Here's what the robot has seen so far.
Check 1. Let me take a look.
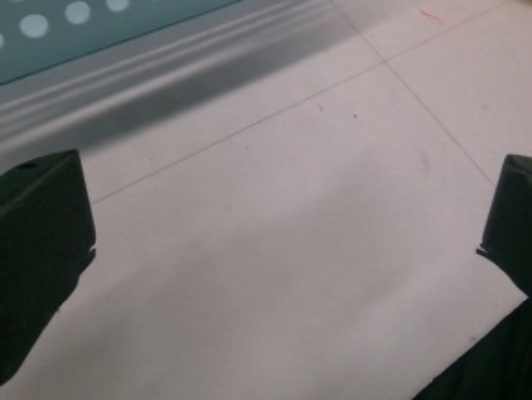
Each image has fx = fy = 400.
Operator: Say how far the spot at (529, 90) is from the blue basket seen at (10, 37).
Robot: roughly 21.4 centimeters
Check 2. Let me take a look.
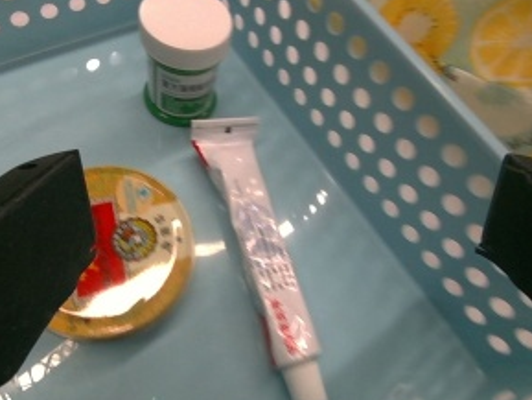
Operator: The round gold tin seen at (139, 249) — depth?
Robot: The camera is 15.9 centimeters from the round gold tin seen at (139, 249).
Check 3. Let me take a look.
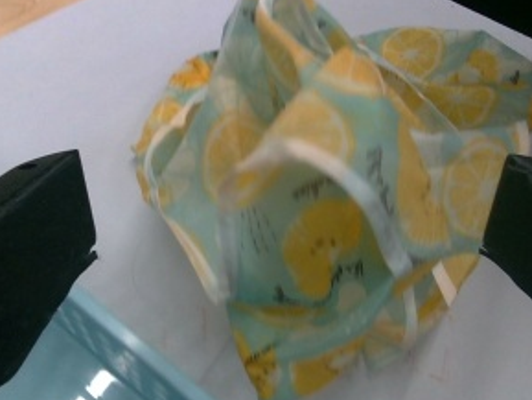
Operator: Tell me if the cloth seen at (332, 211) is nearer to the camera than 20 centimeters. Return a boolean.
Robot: true
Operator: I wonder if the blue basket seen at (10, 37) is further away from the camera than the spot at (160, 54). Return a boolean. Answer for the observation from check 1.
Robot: false
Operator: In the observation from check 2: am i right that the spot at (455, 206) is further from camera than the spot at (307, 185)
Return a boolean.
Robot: false
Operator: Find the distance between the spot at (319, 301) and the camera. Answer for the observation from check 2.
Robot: I'd estimate 18.7 centimeters.
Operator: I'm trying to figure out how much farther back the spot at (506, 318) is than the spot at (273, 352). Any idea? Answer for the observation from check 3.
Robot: By about 11.6 centimeters.
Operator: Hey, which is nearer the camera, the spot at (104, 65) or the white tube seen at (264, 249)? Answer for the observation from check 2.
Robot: Should be the white tube seen at (264, 249).
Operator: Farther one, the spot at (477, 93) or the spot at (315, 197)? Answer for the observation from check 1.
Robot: The spot at (477, 93), by depth.
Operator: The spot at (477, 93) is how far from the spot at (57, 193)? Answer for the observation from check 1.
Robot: Approximately 17.8 centimeters.
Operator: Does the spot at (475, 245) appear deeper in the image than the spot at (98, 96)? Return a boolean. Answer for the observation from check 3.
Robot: false
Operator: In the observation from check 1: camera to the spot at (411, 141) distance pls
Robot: 16.5 centimeters.
